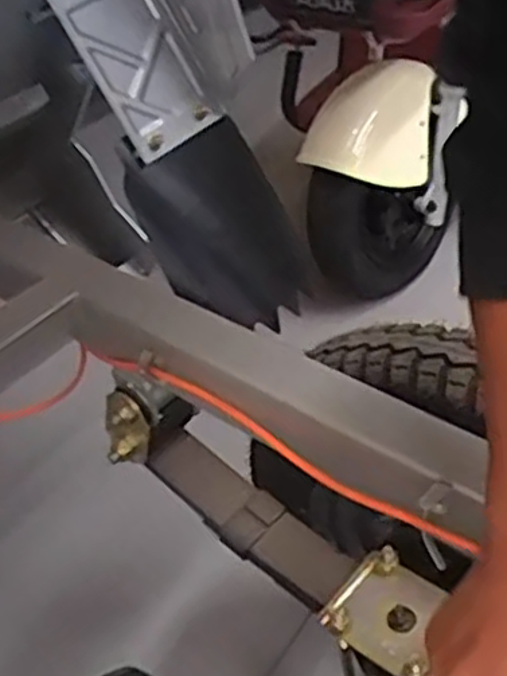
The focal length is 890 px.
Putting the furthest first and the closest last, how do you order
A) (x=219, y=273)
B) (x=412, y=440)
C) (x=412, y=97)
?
(x=412, y=97) → (x=219, y=273) → (x=412, y=440)

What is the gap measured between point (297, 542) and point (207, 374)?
0.196 meters

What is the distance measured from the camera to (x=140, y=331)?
696 mm

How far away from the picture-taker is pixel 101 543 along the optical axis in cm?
126.8

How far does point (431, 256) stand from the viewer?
1524 millimetres

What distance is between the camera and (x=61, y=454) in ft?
4.517

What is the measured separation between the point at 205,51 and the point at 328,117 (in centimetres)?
62.8

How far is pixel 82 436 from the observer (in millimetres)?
1384

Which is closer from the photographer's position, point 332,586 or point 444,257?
point 332,586

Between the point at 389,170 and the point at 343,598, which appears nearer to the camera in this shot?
the point at 343,598

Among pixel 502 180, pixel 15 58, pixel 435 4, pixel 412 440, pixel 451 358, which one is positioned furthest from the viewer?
pixel 435 4

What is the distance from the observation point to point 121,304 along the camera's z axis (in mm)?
698

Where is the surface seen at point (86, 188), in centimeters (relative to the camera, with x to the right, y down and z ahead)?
(-21.5, -19.3, 115.2)

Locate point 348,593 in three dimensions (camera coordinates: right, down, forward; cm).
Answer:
(7.3, 19.4, 67.8)

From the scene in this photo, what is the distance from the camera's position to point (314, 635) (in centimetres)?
104.1

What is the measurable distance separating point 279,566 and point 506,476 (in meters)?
0.367

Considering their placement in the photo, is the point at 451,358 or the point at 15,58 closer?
the point at 451,358

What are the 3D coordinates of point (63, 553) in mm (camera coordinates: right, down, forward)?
(-267, 303, 1271)

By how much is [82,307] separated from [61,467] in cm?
75.3

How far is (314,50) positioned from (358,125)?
0.460 metres

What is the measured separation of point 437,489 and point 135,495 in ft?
2.735

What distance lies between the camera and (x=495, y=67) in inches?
14.01

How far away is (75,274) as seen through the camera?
2.323ft
